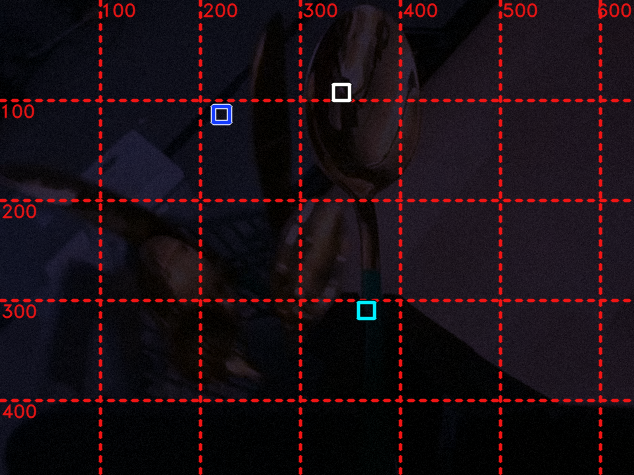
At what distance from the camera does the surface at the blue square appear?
1.831 metres
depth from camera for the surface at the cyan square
0.095 metres
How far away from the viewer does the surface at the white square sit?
0.112 metres
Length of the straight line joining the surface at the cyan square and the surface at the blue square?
1.858 metres
